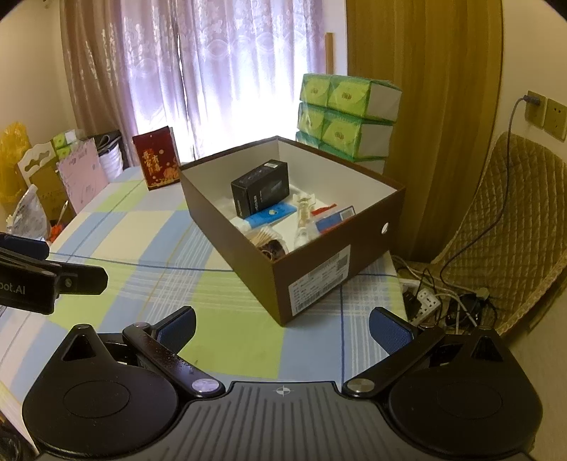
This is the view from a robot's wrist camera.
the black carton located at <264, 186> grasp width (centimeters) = 7.9
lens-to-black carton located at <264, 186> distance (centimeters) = 48.8
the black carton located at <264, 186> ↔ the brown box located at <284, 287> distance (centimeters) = 26.0
